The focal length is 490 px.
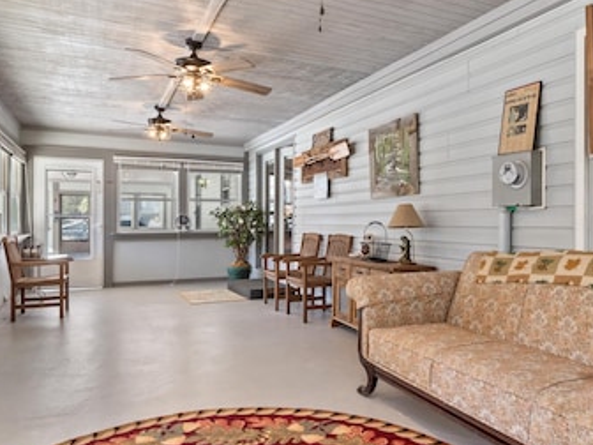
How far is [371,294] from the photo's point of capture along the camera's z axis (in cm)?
308

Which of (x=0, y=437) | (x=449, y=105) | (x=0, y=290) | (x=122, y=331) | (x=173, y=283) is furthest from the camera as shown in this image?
(x=173, y=283)

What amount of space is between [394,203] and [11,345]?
3.83 meters

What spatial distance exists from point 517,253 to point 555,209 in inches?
15.7

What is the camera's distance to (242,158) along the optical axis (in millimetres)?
9931

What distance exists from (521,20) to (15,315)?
604cm

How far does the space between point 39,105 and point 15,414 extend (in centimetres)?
514

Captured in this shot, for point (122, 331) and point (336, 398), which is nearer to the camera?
point (336, 398)

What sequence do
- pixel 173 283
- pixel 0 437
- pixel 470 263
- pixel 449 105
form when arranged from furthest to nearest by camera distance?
pixel 173 283 > pixel 449 105 > pixel 470 263 > pixel 0 437

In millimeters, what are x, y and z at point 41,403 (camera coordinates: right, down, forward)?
(-1549, 1122, 3252)

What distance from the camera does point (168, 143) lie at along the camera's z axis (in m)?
9.53

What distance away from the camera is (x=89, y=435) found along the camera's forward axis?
273 centimetres

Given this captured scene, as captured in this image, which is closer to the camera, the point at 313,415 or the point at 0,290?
the point at 313,415

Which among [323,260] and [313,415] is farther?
[323,260]

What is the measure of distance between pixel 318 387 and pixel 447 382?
47.0 inches

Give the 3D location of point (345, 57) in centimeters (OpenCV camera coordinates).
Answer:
(50, -160, 475)

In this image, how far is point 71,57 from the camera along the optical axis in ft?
16.3

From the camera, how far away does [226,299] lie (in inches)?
290

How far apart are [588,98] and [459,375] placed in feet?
6.14

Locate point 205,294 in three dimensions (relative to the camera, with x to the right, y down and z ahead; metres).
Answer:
(-1.37, 1.13, 7.96)

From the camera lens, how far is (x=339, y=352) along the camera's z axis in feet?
13.9

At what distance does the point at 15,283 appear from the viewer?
5978 millimetres

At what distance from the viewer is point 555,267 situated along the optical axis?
2.70 meters
